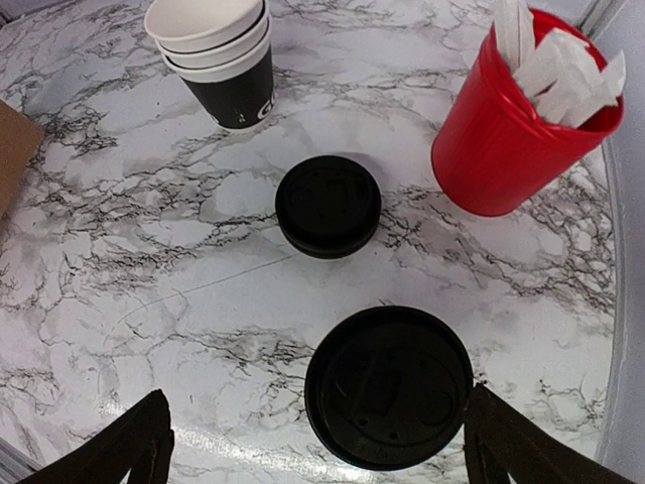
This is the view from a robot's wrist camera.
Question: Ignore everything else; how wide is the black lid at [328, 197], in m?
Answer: For the black lid at [328, 197], the width is 0.085 m.

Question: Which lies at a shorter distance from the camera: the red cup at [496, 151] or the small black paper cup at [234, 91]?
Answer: Between the red cup at [496, 151] and the small black paper cup at [234, 91], the one that comes first in depth is the red cup.

